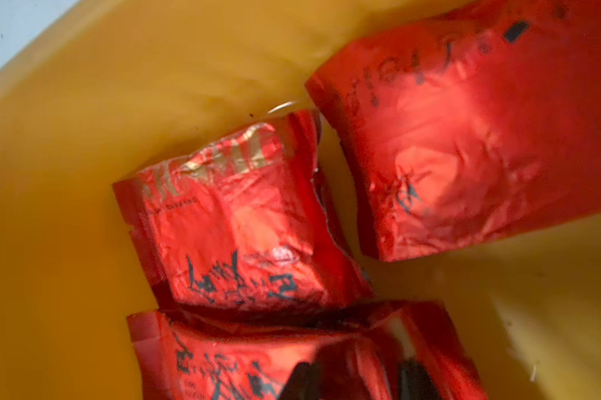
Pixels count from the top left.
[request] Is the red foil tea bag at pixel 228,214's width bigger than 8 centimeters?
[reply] no
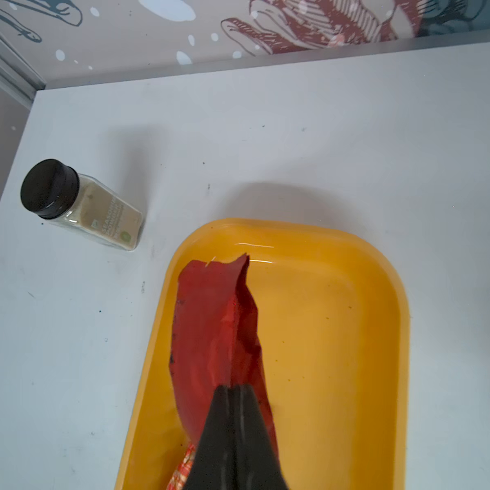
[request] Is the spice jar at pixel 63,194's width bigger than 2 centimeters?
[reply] yes
